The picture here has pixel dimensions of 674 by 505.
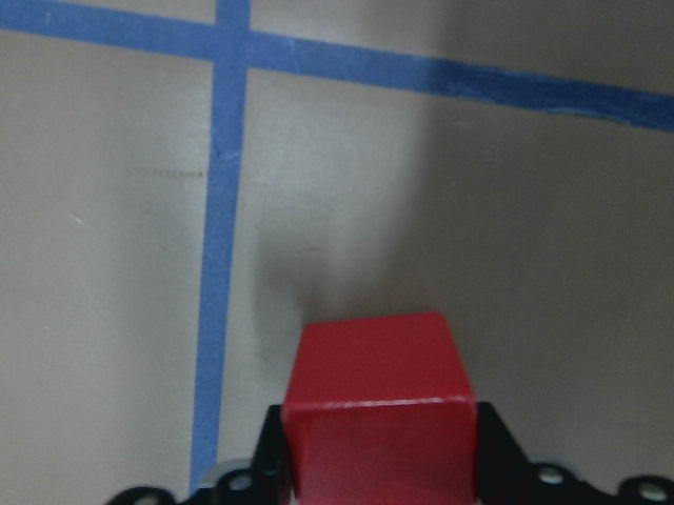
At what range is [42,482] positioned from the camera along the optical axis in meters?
0.197

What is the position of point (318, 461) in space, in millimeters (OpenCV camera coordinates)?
(-5, 53, 124)

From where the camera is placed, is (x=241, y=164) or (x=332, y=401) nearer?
(x=332, y=401)

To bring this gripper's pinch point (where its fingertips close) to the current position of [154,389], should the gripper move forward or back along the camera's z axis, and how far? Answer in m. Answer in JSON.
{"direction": "forward", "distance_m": 0.021}

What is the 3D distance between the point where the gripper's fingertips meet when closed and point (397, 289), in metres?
0.046

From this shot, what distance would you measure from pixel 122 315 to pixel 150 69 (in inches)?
3.27

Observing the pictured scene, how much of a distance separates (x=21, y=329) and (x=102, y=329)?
0.098 ft

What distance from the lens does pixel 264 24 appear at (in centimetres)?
13.9

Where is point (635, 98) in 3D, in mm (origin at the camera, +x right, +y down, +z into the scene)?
(86, -45, 141)

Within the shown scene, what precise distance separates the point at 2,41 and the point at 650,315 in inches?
8.70

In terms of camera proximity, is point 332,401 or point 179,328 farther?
point 179,328

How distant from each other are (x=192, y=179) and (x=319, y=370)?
0.072 m

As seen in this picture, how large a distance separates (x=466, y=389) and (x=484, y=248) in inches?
2.10

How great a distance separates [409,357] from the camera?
138mm

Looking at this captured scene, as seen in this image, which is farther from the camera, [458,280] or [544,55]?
[458,280]

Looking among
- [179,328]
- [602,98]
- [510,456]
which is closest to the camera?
[510,456]

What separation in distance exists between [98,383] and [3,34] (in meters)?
0.120

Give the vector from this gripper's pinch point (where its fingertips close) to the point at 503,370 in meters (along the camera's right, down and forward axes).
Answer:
(0.045, -0.016, 0.012)

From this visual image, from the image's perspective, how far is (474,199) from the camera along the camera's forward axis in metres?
0.153

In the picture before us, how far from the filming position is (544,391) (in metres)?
0.174

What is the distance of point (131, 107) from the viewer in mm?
149

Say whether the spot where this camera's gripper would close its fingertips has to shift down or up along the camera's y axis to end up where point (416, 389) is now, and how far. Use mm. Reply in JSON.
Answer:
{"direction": "up", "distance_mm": 23}

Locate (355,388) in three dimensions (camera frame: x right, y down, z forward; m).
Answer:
(0.004, 0.035, 0.127)

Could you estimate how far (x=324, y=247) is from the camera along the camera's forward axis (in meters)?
0.160

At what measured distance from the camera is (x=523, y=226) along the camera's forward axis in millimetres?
155

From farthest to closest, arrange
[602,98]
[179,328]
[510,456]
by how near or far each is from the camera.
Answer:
1. [179,328]
2. [602,98]
3. [510,456]

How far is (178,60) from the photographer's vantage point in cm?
14.4
